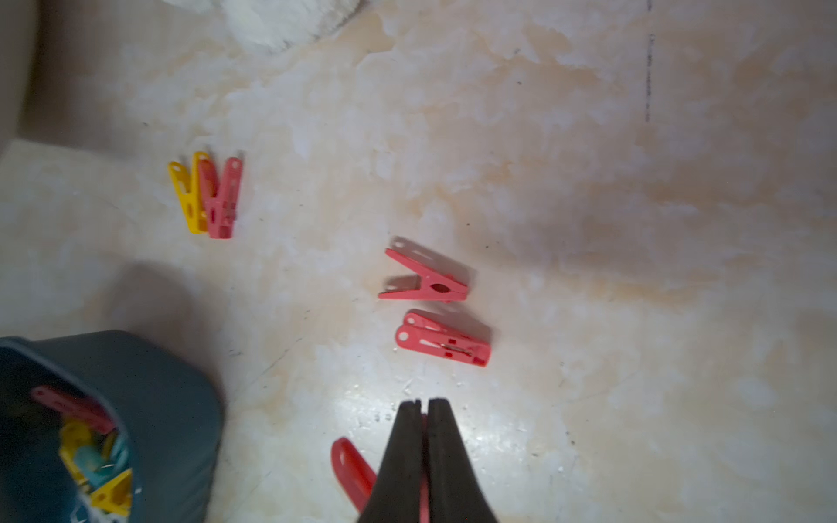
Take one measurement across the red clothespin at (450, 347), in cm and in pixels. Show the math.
Real span ≈ 5.6 cm
Opposite edges: (400, 326), (486, 363)
Span in pixels = √((486 - 400)² + (363 - 326)²) = 94 px
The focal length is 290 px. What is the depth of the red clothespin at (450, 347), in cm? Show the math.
Distance = focal length × real span / span in pixels = 290 × 5.6 / 94 = 17.3 cm
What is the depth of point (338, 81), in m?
0.201
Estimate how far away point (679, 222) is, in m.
0.156
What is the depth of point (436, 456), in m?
0.071
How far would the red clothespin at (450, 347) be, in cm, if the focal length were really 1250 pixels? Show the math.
Distance = focal length × real span / span in pixels = 1250 × 5.6 / 94 = 74.5 cm
